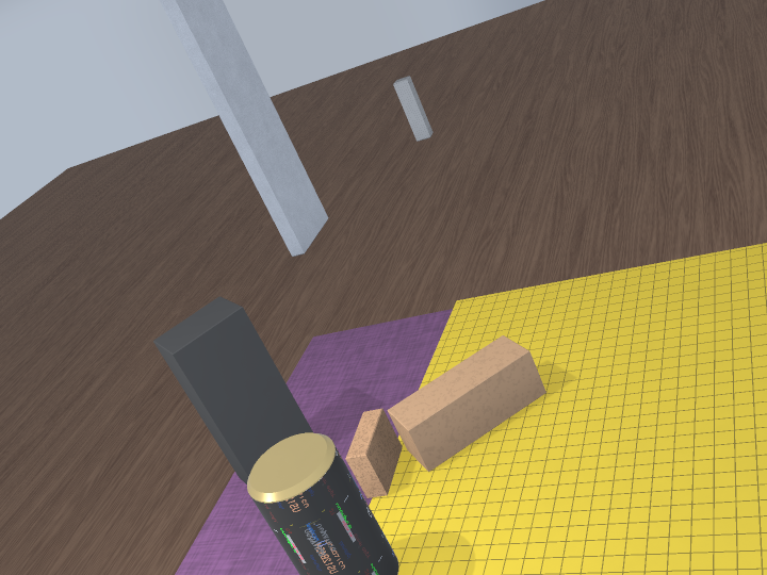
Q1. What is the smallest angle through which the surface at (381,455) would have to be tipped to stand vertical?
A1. around 0 degrees

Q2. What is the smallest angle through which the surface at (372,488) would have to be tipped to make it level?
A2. around 90 degrees

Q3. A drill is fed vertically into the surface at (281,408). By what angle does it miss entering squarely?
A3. around 90 degrees

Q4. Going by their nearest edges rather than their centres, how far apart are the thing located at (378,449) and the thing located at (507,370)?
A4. around 0.6 centimetres

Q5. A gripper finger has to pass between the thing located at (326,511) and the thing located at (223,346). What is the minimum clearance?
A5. around 13.8 centimetres

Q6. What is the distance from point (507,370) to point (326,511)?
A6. around 21.9 centimetres

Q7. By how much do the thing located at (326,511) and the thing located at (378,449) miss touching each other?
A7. around 5.6 centimetres

